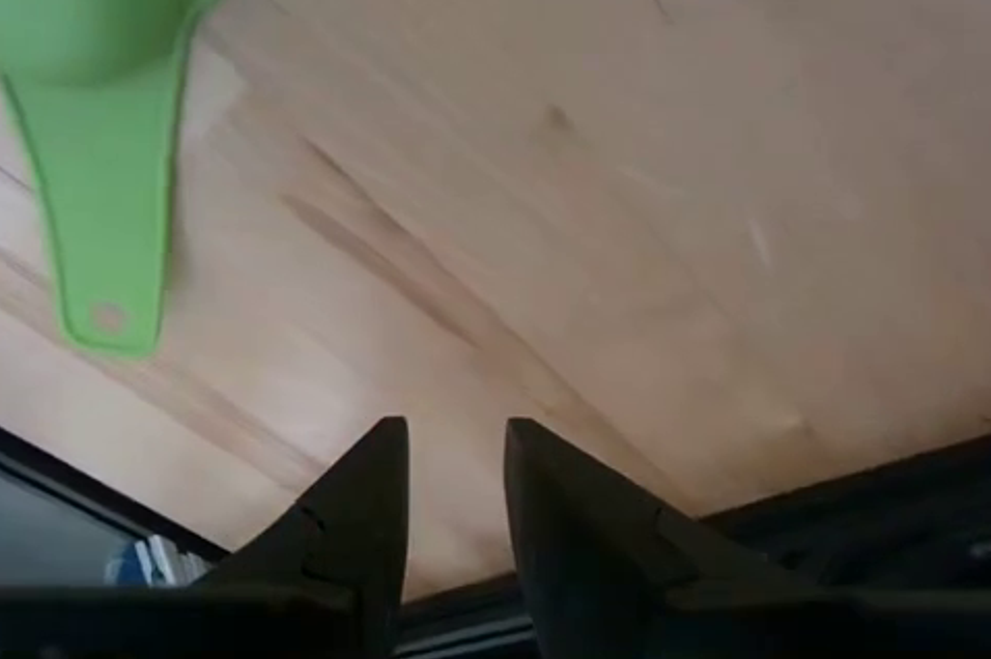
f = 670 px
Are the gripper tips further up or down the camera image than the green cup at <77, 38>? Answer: The gripper tips are further down in the camera image.
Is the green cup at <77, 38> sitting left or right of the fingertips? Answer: Easy: left.
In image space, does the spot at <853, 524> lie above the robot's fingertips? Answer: No.
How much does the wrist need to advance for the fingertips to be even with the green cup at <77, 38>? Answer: Roughly 35 mm.
